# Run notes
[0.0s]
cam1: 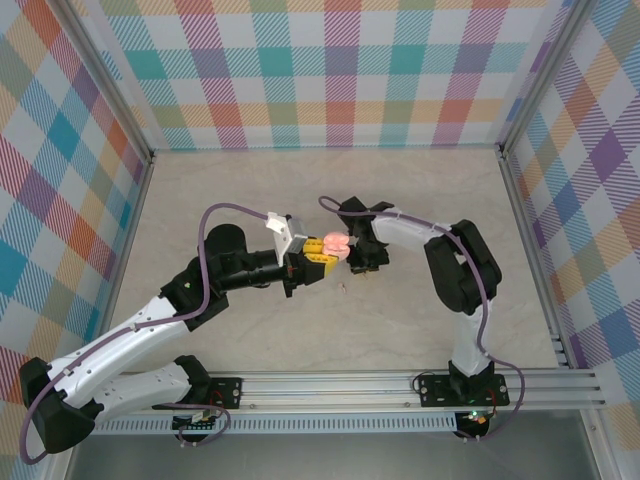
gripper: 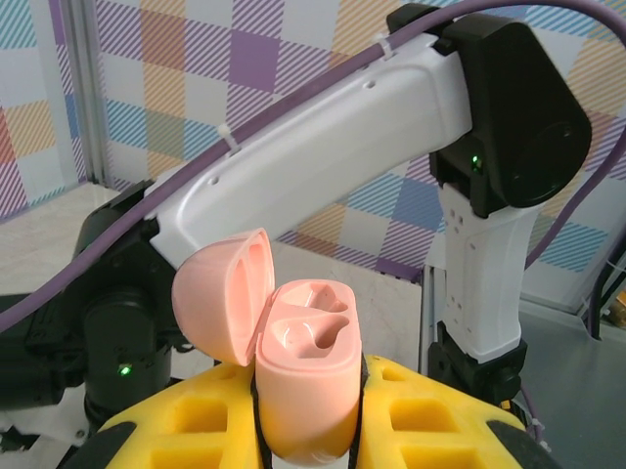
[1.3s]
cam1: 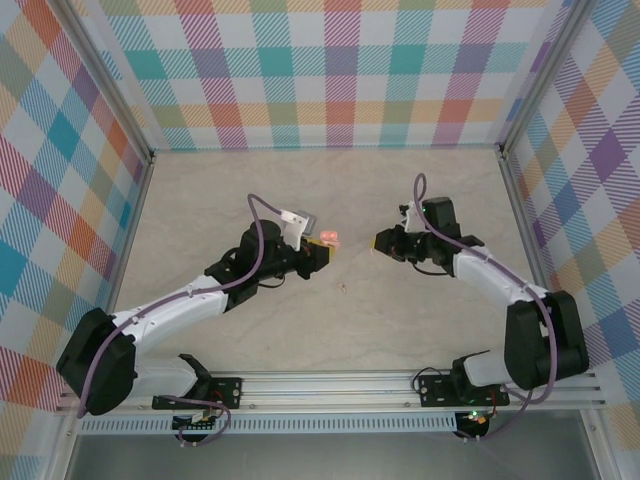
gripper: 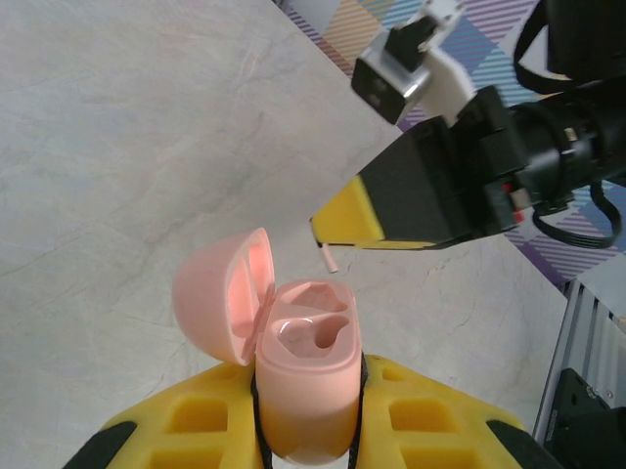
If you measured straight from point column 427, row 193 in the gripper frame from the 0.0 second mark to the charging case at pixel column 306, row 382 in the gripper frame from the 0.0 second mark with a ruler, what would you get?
~67.1 centimeters

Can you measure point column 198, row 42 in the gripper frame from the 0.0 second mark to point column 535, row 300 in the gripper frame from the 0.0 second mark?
~77.5 centimeters

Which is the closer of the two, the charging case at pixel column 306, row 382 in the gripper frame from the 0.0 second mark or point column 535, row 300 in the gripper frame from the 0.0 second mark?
the charging case at pixel column 306, row 382 in the gripper frame from the 0.0 second mark

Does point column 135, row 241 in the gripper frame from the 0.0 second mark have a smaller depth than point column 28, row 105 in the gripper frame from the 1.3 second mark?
yep

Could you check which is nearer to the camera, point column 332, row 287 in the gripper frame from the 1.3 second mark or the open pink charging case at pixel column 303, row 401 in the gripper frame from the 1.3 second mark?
the open pink charging case at pixel column 303, row 401 in the gripper frame from the 1.3 second mark

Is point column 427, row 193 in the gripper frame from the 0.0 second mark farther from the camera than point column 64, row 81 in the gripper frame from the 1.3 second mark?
yep

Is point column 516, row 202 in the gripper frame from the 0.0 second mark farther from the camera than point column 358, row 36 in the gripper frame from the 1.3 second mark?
nope

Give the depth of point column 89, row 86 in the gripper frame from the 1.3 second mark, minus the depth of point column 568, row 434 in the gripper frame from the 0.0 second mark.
-12.2 centimeters

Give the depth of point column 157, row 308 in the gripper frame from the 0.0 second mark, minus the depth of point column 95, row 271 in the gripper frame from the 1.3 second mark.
-6.4 centimeters

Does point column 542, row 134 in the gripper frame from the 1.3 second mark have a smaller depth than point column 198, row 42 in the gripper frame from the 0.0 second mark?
yep

